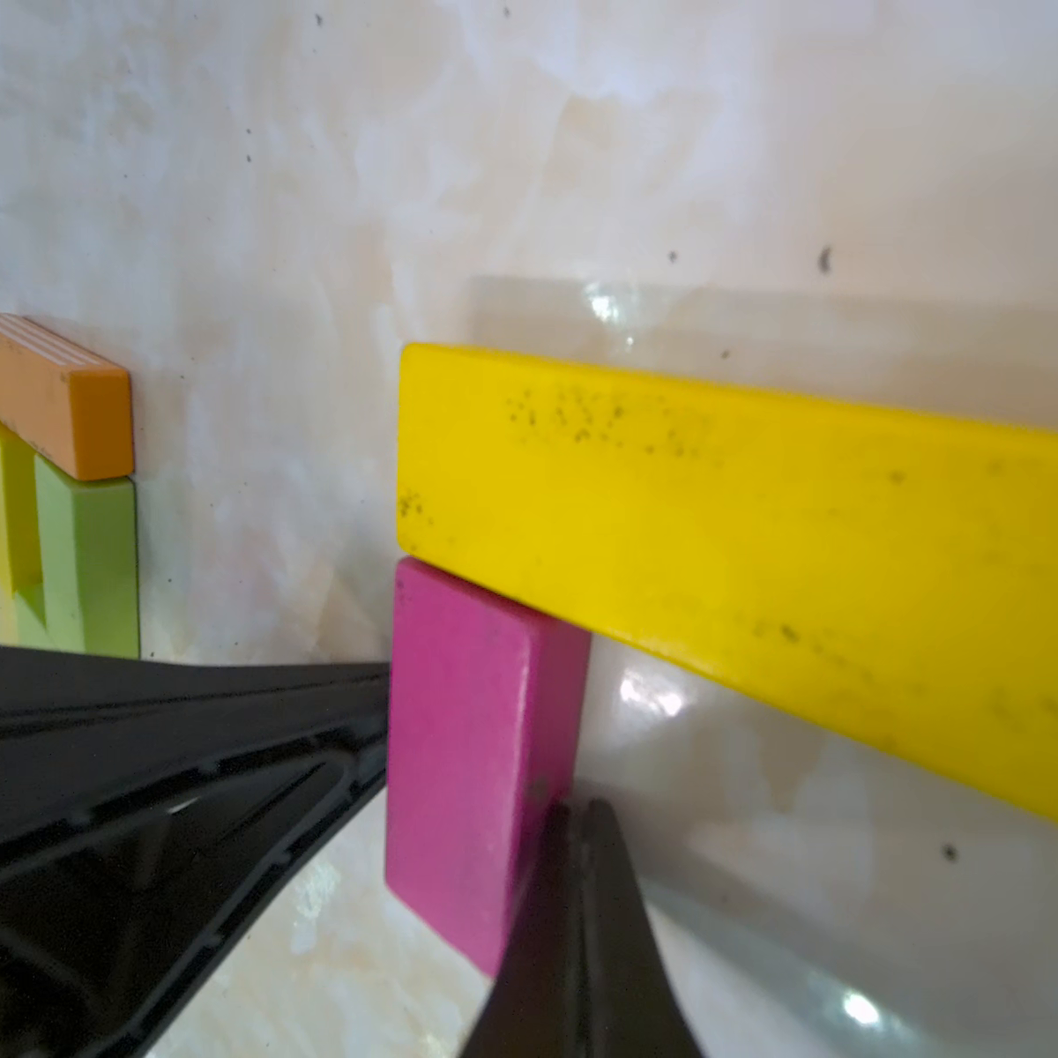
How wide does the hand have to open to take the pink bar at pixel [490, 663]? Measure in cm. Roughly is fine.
3 centimetres
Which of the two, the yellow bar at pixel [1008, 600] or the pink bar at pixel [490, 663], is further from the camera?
the pink bar
